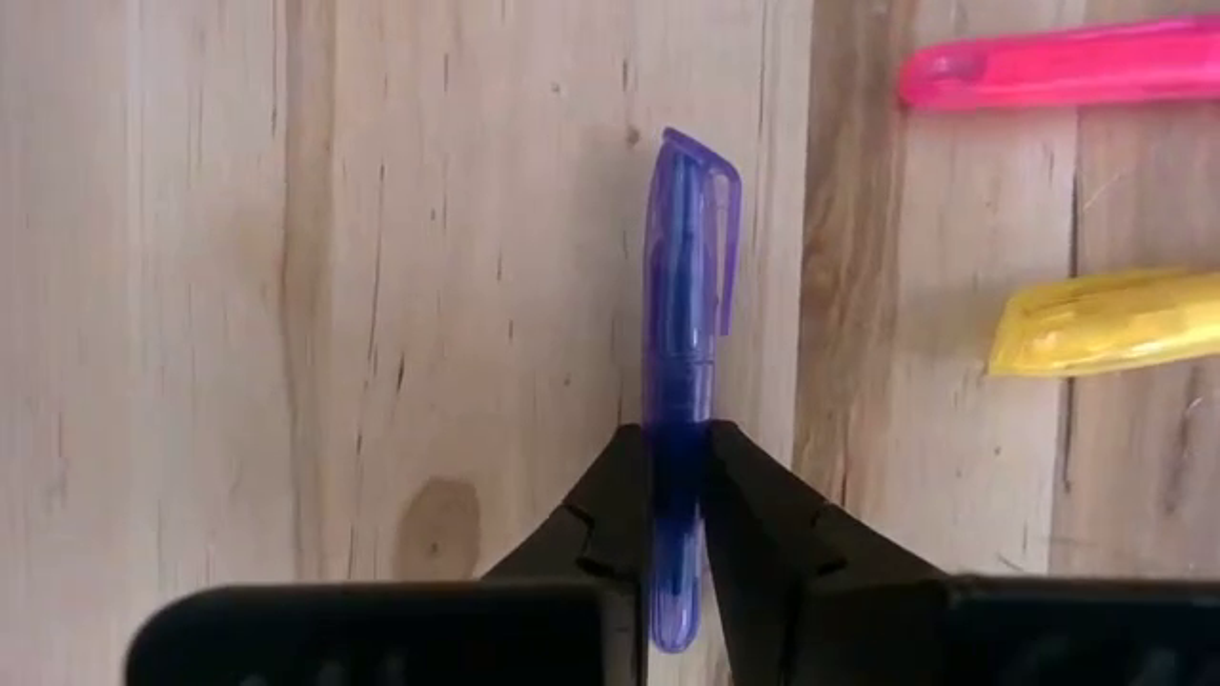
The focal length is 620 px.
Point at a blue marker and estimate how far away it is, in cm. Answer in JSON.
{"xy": [696, 181], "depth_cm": 8.2}
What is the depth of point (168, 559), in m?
0.104
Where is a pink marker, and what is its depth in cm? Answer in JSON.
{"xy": [1125, 63], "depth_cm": 8.0}
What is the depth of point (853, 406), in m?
0.088
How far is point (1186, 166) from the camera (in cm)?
8.2
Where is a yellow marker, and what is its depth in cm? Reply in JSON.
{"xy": [1129, 321], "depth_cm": 8.0}
